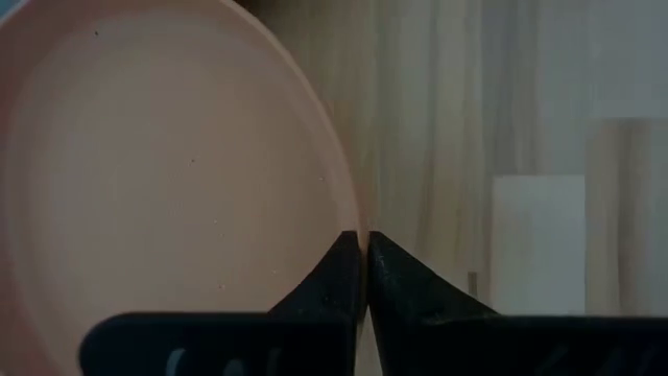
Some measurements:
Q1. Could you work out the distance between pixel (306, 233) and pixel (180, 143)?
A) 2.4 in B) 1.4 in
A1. A)

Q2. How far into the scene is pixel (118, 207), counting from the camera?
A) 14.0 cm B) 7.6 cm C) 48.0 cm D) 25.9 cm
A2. A)

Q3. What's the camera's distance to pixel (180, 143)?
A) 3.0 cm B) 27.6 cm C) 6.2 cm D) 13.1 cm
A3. D)

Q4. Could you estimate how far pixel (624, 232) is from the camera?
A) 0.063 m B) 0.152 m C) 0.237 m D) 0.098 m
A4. B)

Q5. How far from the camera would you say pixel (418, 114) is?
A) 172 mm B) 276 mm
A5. A)

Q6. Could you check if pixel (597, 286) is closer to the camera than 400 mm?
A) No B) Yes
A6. B)

